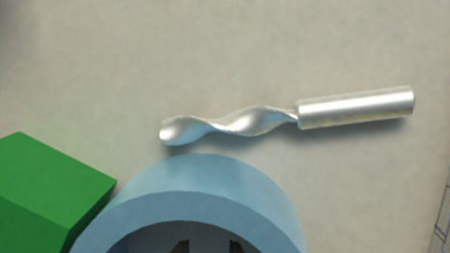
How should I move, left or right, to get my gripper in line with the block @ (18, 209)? left
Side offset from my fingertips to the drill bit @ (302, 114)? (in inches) 1.5 to the right
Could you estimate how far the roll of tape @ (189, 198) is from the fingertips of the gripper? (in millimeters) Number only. 34
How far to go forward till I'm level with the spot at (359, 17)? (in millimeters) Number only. 29
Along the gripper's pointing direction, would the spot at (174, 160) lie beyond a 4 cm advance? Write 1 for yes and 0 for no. 0
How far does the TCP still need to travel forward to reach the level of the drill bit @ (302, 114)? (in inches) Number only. 0.7
